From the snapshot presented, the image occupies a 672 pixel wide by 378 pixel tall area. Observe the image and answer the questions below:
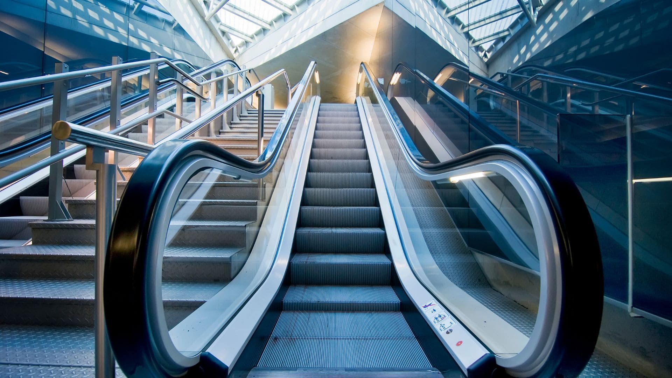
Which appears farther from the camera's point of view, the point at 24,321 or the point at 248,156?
the point at 248,156

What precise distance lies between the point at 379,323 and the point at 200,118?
239cm

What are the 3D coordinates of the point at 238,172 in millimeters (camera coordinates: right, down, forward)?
(-541, -92, 1857)

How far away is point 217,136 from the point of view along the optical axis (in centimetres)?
526

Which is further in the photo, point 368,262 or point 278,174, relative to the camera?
point 278,174

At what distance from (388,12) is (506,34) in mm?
8042

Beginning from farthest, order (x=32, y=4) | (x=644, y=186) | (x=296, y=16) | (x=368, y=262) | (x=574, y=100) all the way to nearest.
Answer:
(x=296, y=16) → (x=32, y=4) → (x=368, y=262) → (x=574, y=100) → (x=644, y=186)

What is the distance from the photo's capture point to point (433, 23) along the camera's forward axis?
4.60 m

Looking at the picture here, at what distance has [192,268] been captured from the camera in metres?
1.39

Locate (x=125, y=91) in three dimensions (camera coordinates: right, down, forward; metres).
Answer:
(-3.34, -1.55, 5.31)

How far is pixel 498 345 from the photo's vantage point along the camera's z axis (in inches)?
52.8

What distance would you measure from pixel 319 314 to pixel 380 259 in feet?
2.35

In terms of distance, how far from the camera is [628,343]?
1.65 metres

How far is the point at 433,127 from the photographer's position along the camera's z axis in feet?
13.5

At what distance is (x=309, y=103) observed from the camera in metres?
6.59

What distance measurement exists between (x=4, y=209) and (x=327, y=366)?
3032mm

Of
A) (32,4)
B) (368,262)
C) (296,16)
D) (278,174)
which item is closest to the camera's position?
(368,262)

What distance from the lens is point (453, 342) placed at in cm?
149

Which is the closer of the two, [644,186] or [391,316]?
[644,186]

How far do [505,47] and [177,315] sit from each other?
2965 millimetres

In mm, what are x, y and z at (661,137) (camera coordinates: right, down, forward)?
(1493, -238, 1533)

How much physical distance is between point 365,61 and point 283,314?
563 inches

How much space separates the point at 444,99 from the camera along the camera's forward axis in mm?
3686
